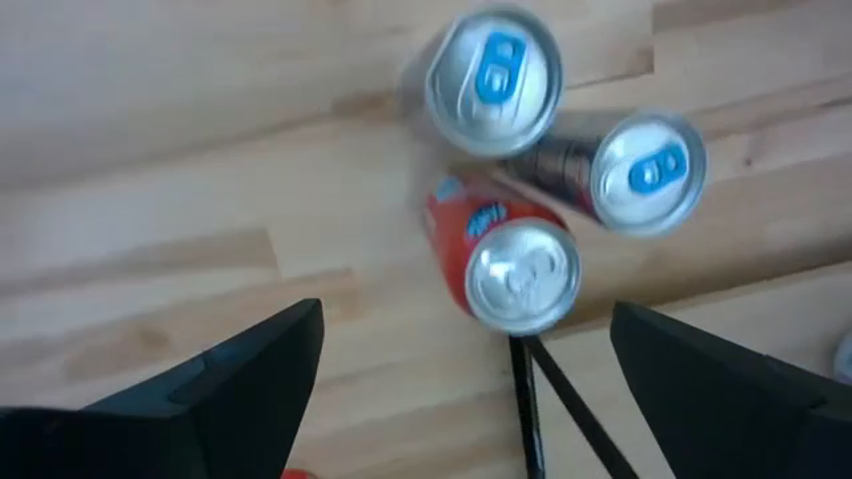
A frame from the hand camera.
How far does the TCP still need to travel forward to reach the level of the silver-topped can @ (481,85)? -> 0.07 meters
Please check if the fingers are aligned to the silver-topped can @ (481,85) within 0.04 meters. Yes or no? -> no
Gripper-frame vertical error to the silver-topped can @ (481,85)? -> up by 0.06 meters
